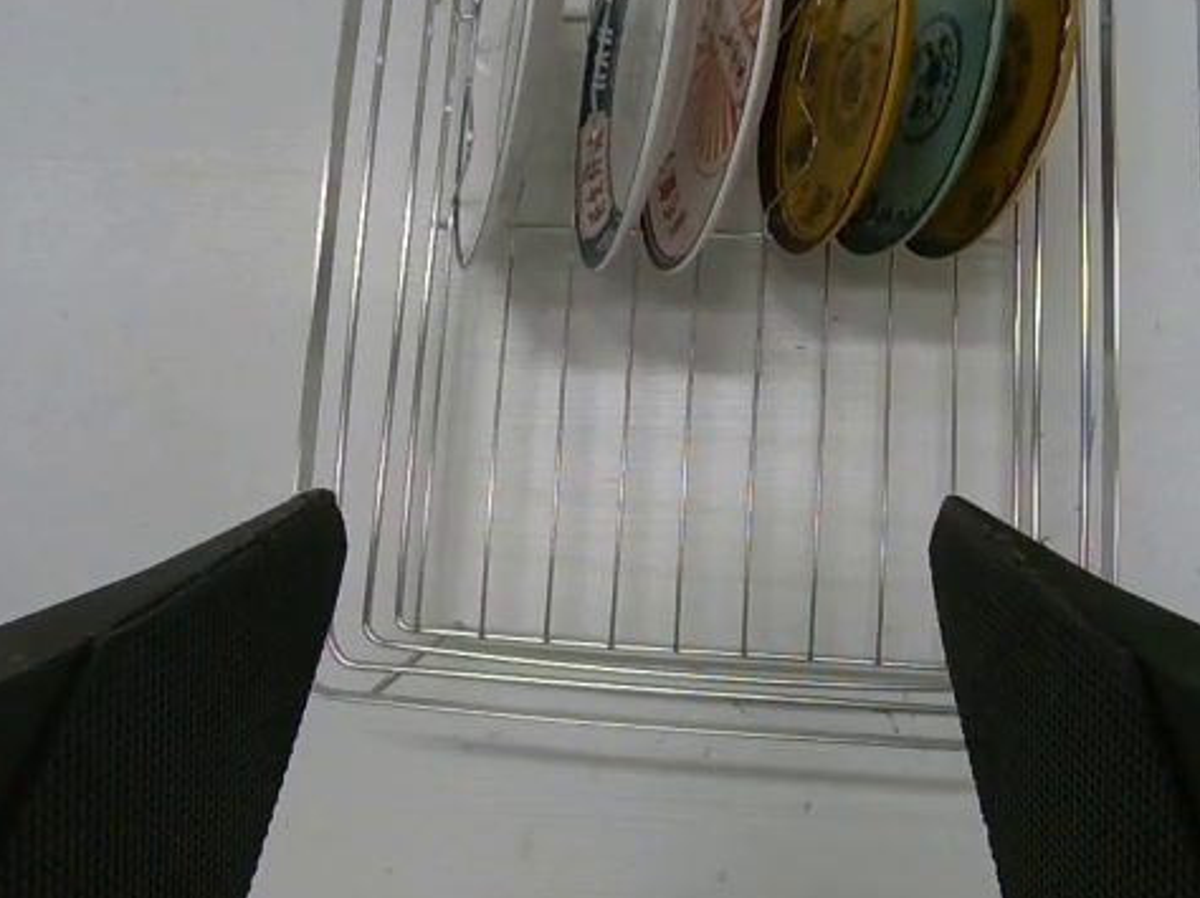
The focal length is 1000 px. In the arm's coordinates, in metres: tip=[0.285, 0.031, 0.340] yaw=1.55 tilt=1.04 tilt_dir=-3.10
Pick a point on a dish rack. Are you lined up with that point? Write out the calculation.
Dish rack: at (677, 656)
Where the gripper would land if it went straight down: (731, 544)
Error right in the image ~ -0.026 m
Error up in the image ~ -0.053 m
Image right, in the arm's axes = (cos(yaw), sin(yaw)) = (cos(1.55), sin(1.55)) = (0.021, 1.000)
Image up, in the arm's axes = (-sin(yaw), cos(yaw)) = (-1.000, 0.021)
Move = error right * image right + error up * image up = -0.026 * (0.021, 1.000) + (-0.053) * (-1.000, 0.021) = (0.052, -0.027) m
New position = tip + move = (0.285, 0.031) + (0.052, -0.027) = (0.337, 0.004) m
Distance to move = sqrt(0.052**2 + (-0.027)**2) = 0.059 m
Lined up (within 0.02 m)? 0.059 >= 0.02, so no
